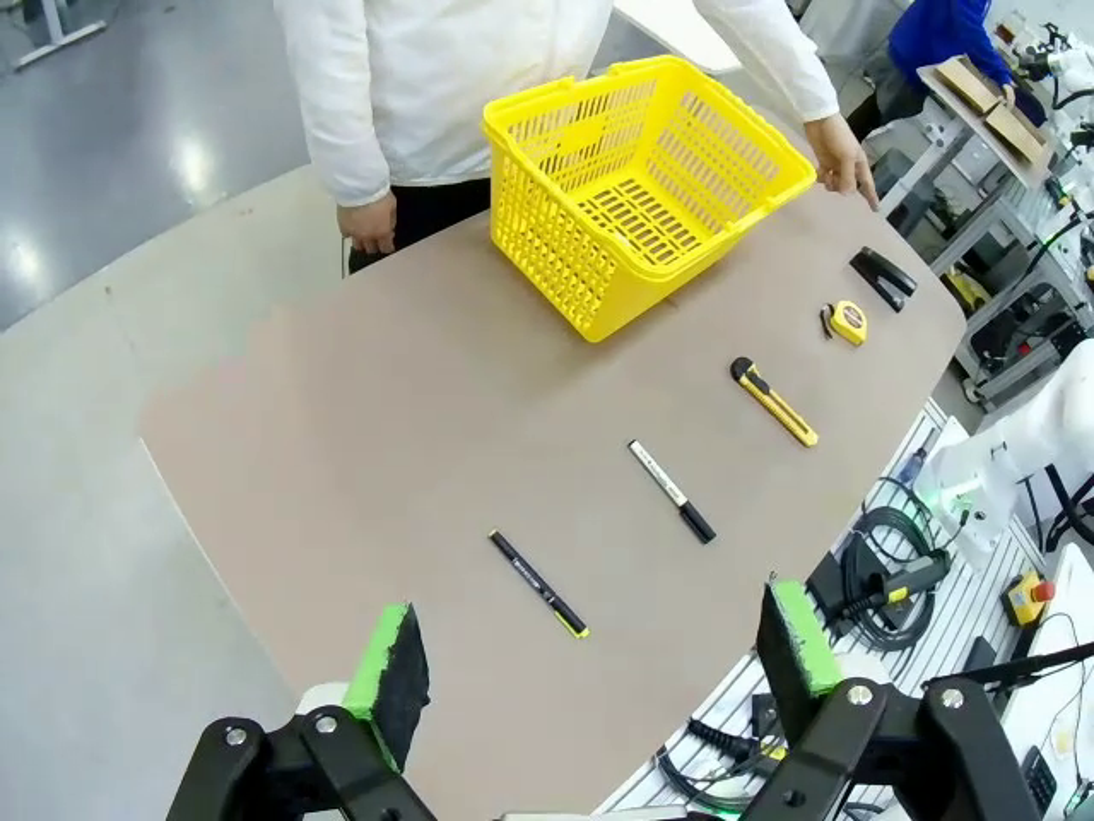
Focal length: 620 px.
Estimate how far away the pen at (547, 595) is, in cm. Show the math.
Physical size ≈ 13.6 cm
Edge pixels: (490, 533), (585, 636)
Size in pixels = √((585 - 490)² + (636 - 533)²) = 140 px
Depth = focal length × physical size / size in pixels = 620 × 13.6 / 140 = 60.2 cm
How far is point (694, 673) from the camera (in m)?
0.591
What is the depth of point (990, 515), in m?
0.904
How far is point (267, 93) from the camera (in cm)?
191.0
